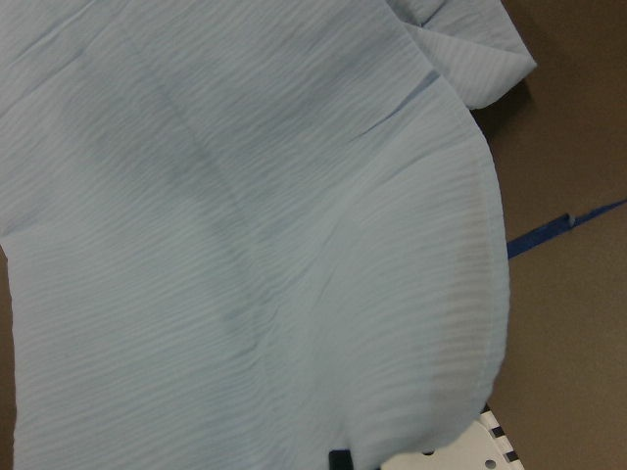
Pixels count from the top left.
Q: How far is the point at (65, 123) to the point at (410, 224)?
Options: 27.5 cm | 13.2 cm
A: 27.5 cm
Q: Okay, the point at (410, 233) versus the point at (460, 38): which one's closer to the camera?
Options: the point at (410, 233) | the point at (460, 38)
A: the point at (410, 233)
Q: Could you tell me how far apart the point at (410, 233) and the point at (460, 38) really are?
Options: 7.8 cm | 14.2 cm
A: 14.2 cm
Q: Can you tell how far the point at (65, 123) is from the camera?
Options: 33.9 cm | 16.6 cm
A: 33.9 cm
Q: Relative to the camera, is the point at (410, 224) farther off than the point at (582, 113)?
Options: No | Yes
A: No
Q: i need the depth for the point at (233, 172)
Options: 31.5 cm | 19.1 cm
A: 31.5 cm
